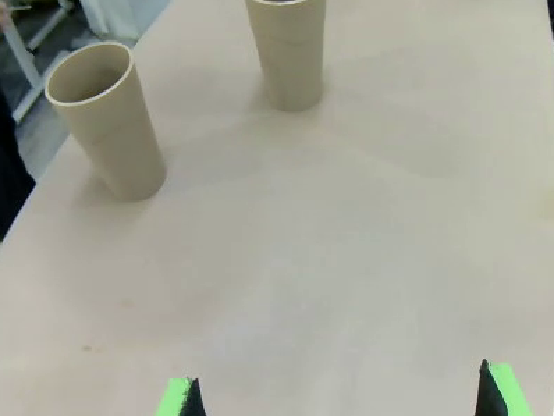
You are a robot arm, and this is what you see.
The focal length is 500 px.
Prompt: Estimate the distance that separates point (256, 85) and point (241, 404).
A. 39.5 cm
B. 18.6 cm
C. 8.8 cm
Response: A

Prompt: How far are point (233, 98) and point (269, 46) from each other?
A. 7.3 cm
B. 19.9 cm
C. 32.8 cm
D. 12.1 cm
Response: D

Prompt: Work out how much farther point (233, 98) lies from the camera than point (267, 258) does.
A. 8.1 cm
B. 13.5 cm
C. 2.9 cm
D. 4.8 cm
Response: B

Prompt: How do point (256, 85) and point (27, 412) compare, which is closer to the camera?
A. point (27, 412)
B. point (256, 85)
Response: A

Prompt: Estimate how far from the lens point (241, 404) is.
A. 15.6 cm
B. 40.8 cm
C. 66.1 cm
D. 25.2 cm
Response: B

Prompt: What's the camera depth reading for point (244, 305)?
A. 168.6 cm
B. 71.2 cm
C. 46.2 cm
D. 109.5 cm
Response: C

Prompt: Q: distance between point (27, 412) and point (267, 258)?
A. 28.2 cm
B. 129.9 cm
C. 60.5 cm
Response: A

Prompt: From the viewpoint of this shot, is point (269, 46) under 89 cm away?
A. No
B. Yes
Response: B

